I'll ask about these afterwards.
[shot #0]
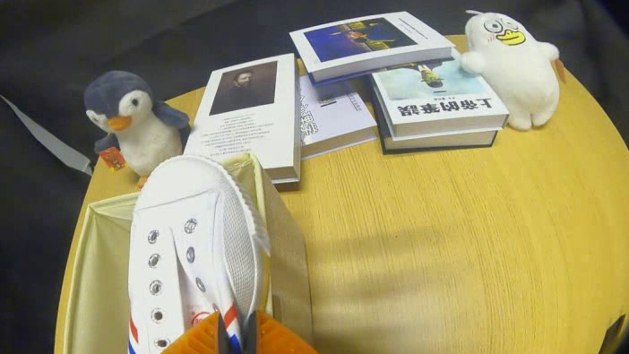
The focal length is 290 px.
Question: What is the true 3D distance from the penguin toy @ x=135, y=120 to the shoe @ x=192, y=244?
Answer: Around 326 mm

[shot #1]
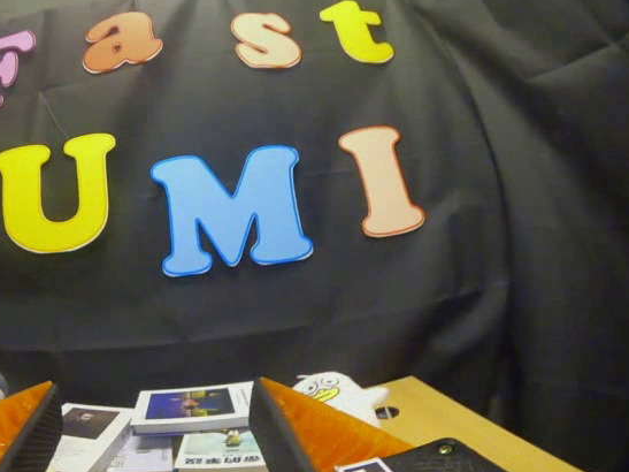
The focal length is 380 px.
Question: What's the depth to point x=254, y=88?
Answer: Around 932 mm

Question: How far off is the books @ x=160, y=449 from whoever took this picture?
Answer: Around 508 mm

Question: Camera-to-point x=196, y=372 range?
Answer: Around 813 mm

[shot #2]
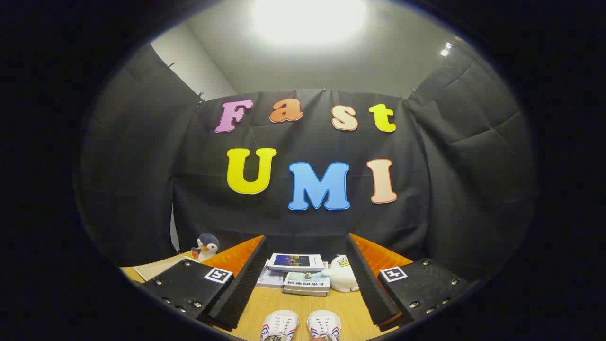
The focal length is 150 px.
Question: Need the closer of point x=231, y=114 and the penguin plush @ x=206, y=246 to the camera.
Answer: The penguin plush @ x=206, y=246

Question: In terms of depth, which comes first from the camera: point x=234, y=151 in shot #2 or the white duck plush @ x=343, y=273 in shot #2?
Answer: The white duck plush @ x=343, y=273 in shot #2

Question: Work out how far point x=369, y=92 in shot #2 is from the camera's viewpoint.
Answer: Around 1106 mm

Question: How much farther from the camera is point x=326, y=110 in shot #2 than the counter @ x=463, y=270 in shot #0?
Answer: 743 mm

